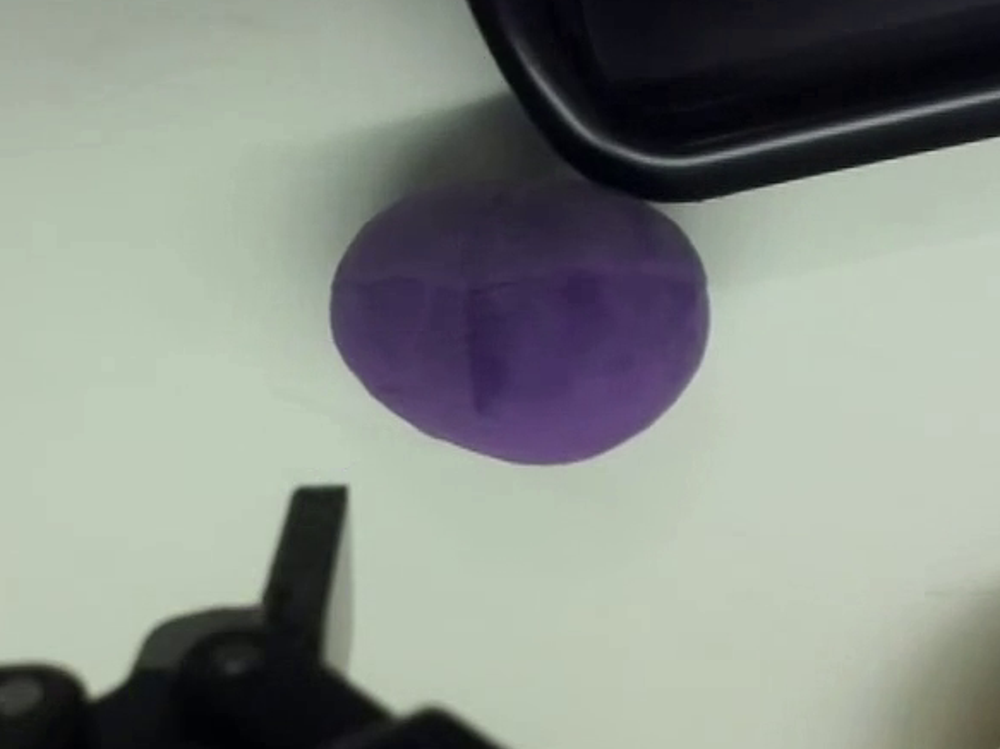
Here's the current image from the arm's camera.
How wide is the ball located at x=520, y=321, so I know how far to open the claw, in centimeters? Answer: 8.2cm, roughly.
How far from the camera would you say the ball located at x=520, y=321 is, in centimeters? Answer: 25.3cm from the camera.
